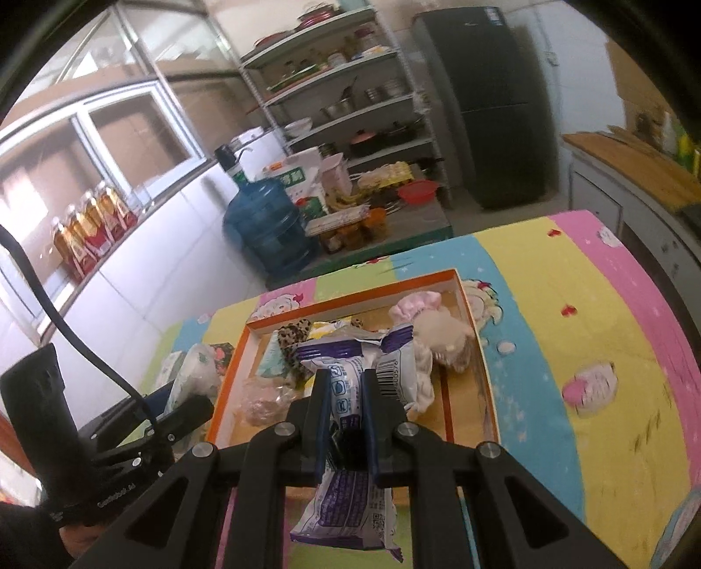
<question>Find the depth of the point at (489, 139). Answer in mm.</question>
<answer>Roughly 1312 millimetres</answer>
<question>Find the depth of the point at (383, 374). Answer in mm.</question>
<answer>Roughly 127 millimetres</answer>
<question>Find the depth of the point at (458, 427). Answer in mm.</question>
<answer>Roughly 192 millimetres</answer>
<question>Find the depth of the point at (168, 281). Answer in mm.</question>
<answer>Roughly 675 millimetres</answer>
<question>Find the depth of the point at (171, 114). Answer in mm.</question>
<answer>Roughly 799 millimetres</answer>
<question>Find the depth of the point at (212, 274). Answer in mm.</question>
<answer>Roughly 864 millimetres</answer>
